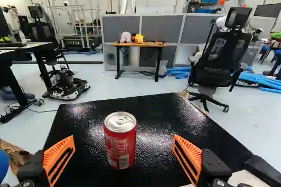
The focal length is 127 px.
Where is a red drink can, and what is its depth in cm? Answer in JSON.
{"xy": [120, 142], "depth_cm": 20.1}
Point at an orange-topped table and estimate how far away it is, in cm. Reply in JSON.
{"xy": [138, 45], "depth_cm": 231.4}
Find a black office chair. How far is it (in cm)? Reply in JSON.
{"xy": [220, 58], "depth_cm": 142.3}
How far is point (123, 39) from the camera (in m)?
2.487
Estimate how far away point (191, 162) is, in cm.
13.3
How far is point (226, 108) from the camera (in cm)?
180.9
